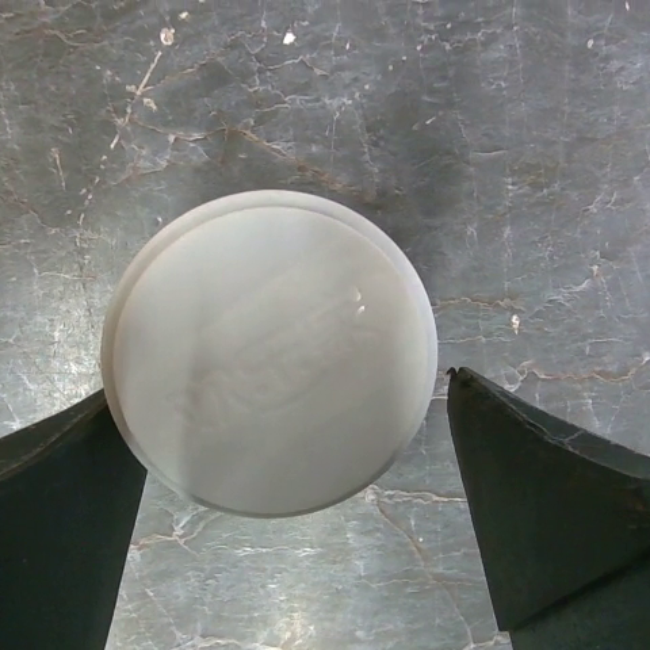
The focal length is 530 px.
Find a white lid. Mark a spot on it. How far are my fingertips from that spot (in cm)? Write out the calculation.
Where the fingertips would meet: pixel (302, 386), depth: about 14.9 cm
White lid: pixel (271, 344), depth: about 9.8 cm
Ahead = object depth - fingertip depth = 9.8 - 14.9 = -5.1 cm
Right of the fingertips: about -0.5 cm
Down from the fingertips: about -1.4 cm
Straight-line distance = sqrt(ahead^2 + right^2 + down^2) = sqrt((-5.1)^2 + (-0.5)^2 + (-1.4)^2) = 5.3 cm
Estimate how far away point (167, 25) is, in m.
0.154
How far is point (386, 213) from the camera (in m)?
0.171
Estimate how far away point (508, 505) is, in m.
0.106
